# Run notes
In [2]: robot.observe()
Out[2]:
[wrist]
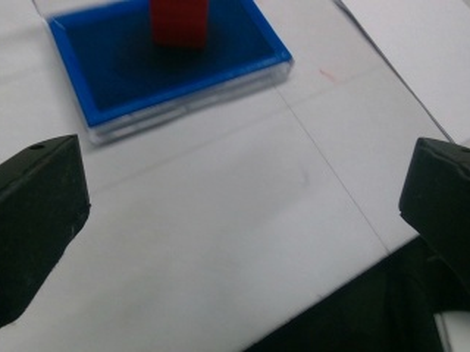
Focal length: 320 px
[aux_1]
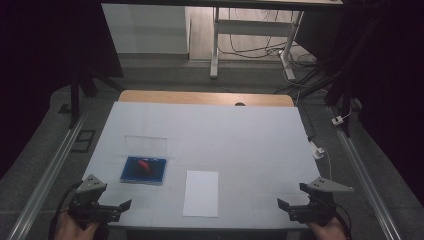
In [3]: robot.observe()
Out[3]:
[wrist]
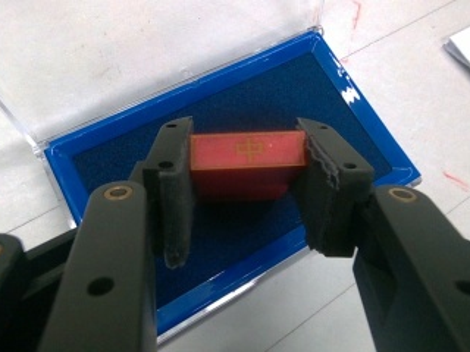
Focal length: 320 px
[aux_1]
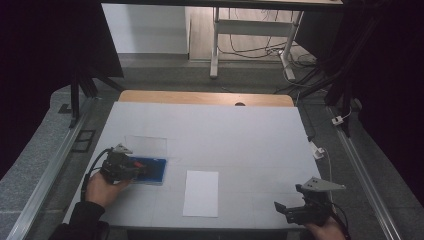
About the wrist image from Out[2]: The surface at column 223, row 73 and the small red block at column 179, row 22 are 0.038 m apart.
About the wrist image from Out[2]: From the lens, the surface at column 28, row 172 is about 0.064 m away.
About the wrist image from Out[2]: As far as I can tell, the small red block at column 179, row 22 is 0.183 m from the camera.
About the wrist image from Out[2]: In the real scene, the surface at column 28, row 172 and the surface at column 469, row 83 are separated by 0.289 m, point to point.
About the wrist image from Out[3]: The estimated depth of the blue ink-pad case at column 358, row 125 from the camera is 0.143 m.
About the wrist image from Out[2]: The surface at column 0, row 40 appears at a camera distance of 0.197 m.
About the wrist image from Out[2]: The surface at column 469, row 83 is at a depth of 0.243 m.
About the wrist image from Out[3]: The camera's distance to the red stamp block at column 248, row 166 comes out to 0.094 m.
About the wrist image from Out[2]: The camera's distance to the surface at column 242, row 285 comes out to 0.166 m.
